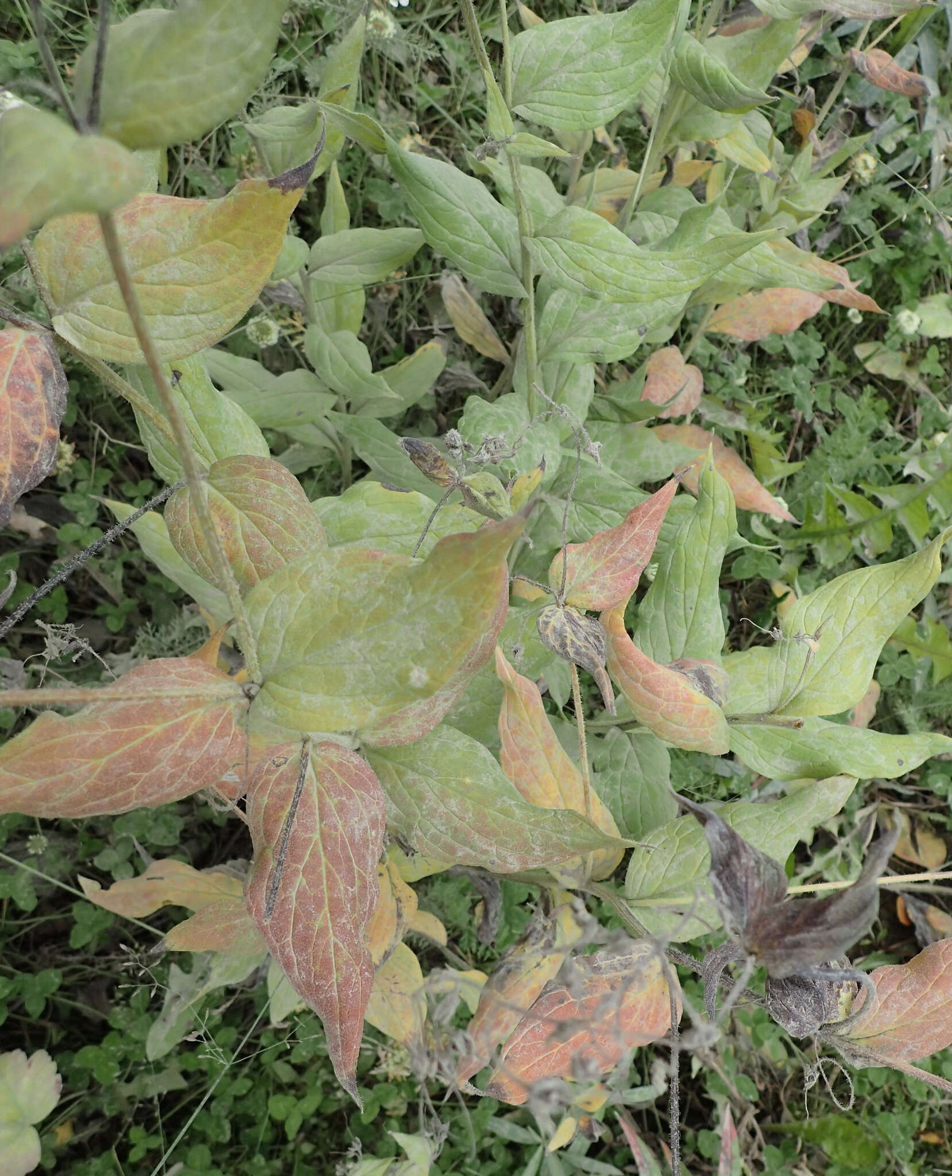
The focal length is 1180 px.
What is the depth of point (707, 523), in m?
0.473
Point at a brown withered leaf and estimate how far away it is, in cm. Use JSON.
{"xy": [318, 884], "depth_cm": 34.0}
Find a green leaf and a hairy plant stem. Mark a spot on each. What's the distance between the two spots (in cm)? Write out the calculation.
Green leaf: at (371, 628), depth ≈ 30.4 cm
Hairy plant stem: at (180, 443), depth ≈ 28.8 cm
Difference in the image plane ≈ 6.5 cm
Depth difference = 30.4 - 28.8 = 1.6 cm
Straight-line distance = √(difference in the image plane² + depth difference²) = √(6.5² + 1.6²) = 6.7 cm
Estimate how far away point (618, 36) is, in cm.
43.1
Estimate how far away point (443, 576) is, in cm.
28.5
